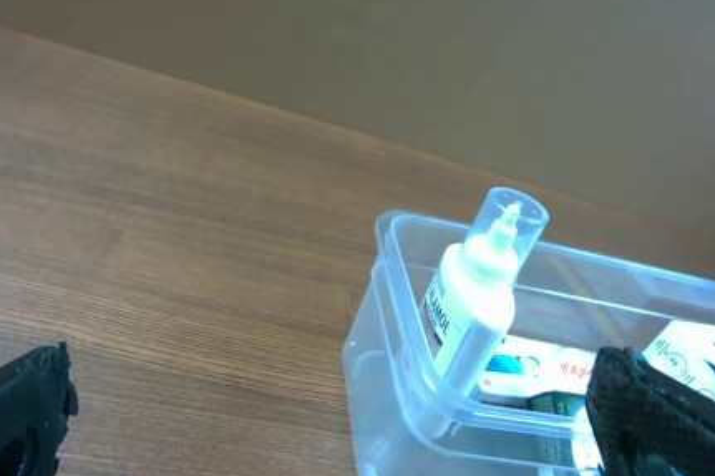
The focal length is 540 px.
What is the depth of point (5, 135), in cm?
41.4
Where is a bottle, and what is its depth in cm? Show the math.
Pixel: (470, 304)
Edges: (438, 268), (515, 304)
Apparent size = √((515 − 438)² + (304 − 268)²) = 85 px
Actual size ≈ 3.9 cm
Depth = focal length × actual size ÷ apparent size = 540 × 3.9 ÷ 85 = 24.8 cm
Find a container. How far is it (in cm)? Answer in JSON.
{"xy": [599, 301], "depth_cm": 35.6}
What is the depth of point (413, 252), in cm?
30.9
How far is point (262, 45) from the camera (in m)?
0.58
